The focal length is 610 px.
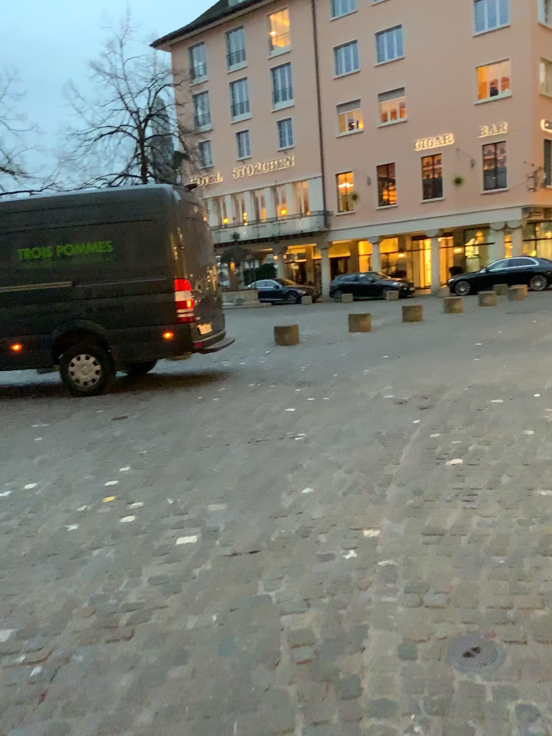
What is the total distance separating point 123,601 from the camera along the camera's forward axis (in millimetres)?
2662

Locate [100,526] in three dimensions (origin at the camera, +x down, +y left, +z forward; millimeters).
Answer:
(967, 1013, 3545)

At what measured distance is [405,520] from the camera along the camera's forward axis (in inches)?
128

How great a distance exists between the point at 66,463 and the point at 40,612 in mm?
2335

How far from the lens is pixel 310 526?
3287 millimetres

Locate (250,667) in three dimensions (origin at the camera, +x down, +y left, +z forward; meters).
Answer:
(1.07, 0.09, 2.12)

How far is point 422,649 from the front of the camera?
6.99 feet

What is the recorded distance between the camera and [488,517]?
3205 millimetres

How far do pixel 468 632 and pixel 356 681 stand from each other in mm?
487

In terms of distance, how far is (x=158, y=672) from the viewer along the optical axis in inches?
84.1

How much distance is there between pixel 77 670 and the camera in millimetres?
2193

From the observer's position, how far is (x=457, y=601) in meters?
2.42

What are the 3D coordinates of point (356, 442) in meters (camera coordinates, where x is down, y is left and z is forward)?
(0.65, -0.64, 4.78)

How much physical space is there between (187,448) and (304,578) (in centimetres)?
244

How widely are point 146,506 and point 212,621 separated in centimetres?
147

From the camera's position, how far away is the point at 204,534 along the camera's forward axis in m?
3.30

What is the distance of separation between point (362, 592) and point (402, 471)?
1.59 m
